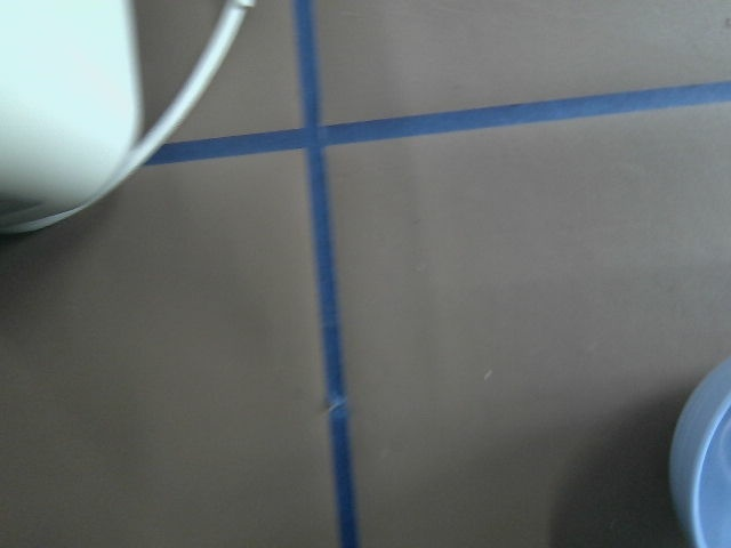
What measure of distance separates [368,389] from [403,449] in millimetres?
35

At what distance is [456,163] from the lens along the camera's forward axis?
0.860 ft

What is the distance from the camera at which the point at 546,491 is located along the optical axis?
0.267m

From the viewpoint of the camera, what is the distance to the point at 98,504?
0.275m

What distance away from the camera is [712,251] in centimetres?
26.0

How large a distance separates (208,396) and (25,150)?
14.3 cm

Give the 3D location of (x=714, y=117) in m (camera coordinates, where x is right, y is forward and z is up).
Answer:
(0.169, 0.257, 0.078)

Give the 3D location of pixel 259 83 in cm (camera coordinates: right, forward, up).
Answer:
(-5.3, 26.4, 9.6)

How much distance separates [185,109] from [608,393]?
9.93 inches

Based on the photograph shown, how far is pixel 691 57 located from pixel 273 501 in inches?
11.90

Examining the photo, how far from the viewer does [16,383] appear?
0.898ft

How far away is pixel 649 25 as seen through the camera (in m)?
0.256

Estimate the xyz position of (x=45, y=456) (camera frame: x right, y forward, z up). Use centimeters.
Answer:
(-16.7, 27.5, -9.3)

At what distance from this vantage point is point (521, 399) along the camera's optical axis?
26.6 cm

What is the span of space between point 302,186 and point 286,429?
0.123 m

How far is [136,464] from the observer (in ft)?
0.897

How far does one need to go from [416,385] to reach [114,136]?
0.588 ft

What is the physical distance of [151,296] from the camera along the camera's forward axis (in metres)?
0.270
